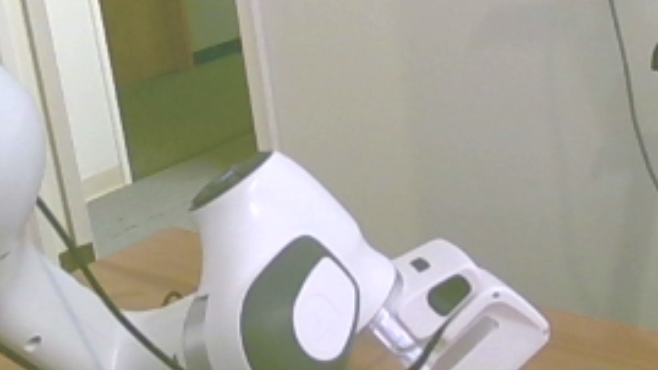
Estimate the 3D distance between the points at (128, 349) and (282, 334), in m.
0.12
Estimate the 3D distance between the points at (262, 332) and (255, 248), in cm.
6.0
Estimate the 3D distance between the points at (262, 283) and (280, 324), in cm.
2.8
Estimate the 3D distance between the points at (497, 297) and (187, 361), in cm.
23.2
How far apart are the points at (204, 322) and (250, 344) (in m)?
0.04
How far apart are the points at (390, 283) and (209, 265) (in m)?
0.13
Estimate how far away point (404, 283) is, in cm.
66.4
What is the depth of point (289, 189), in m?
0.62
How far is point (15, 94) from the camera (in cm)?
48.1
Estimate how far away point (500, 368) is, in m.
0.70
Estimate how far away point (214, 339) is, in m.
0.56
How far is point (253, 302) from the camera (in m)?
0.56
